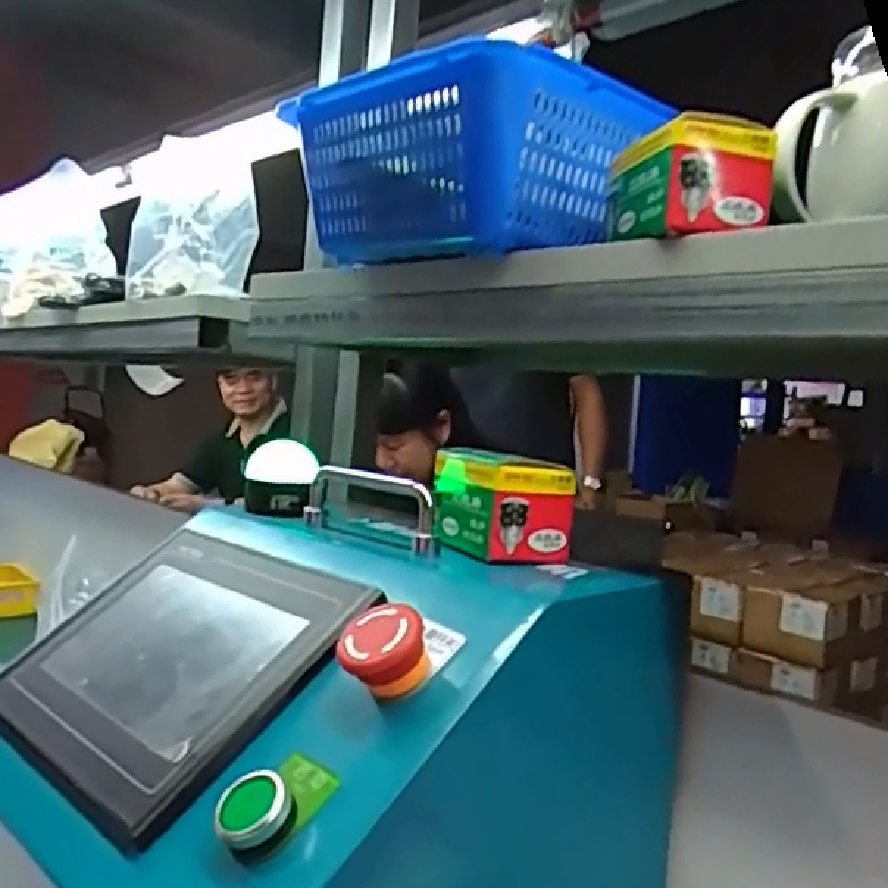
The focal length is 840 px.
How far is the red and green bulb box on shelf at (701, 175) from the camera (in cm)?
41.6
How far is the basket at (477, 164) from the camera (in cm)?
50.7
